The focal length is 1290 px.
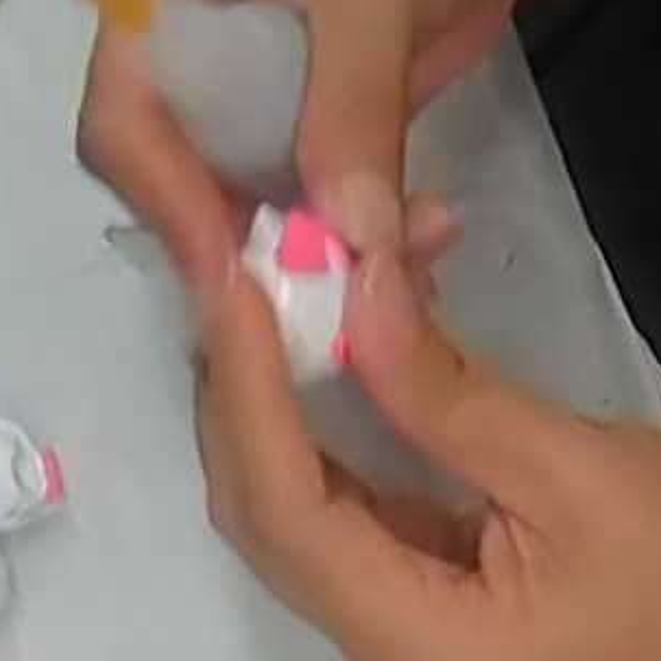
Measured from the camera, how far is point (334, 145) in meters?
0.22

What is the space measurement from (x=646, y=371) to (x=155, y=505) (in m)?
0.12

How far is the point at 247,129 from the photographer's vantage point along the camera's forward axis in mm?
219

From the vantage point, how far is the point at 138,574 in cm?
28.5

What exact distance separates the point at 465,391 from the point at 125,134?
68mm

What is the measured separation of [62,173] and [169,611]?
0.353 feet

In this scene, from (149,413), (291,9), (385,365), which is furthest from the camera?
(149,413)

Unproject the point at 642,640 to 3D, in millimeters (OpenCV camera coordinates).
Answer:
(51, 51, 207)

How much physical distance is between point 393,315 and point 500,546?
0.04 metres

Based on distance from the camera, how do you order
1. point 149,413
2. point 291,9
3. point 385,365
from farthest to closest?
point 149,413
point 291,9
point 385,365

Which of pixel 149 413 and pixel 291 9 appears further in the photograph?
pixel 149 413

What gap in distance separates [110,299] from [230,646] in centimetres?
8.5

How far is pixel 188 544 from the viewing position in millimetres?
286

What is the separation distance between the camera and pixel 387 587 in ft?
0.63

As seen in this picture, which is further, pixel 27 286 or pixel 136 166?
pixel 27 286

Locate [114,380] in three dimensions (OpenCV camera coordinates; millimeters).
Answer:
(-49, 12, 296)

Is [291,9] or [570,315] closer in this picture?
[291,9]

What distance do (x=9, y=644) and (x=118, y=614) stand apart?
0.97 inches

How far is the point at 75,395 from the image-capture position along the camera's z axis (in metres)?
0.29

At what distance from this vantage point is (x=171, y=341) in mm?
300

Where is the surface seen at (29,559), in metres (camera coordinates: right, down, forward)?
(-0.067, 0.051, 0.284)

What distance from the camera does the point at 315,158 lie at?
218mm

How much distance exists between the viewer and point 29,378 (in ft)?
0.96
